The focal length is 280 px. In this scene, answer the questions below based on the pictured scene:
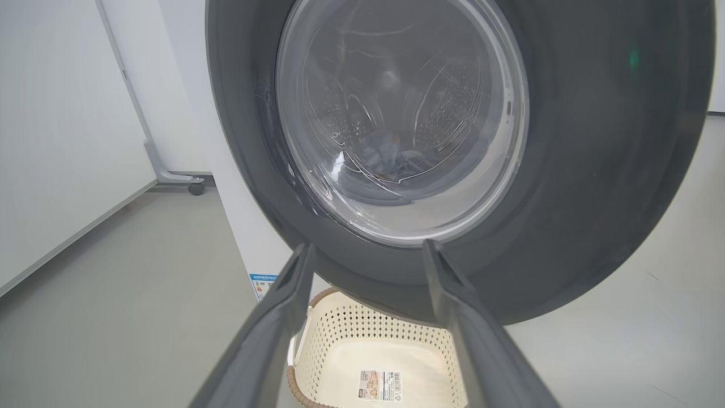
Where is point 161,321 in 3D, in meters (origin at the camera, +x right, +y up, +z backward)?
(-0.403, -0.206, -0.546)

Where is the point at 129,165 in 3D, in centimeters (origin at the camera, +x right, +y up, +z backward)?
(-72.5, 16.3, -84.6)

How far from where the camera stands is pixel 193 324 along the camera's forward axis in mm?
550

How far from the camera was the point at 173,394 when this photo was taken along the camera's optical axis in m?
0.44

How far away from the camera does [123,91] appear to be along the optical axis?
79.4cm

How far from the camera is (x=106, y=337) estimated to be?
0.50 meters

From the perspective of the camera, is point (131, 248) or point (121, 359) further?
point (131, 248)

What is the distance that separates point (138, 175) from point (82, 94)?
264 mm

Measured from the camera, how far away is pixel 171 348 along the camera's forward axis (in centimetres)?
50.5

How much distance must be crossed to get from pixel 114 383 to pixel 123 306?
0.17 meters

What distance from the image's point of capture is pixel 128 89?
80.3cm

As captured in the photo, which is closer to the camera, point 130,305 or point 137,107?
point 130,305

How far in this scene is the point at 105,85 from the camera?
744mm

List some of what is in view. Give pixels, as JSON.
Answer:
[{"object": "basket", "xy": [352, 328]}, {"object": "door", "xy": [595, 170]}]

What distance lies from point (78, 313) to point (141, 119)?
0.62 meters

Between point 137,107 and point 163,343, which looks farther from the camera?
point 137,107

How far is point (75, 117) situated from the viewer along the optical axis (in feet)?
2.24

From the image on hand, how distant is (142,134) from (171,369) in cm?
76.4
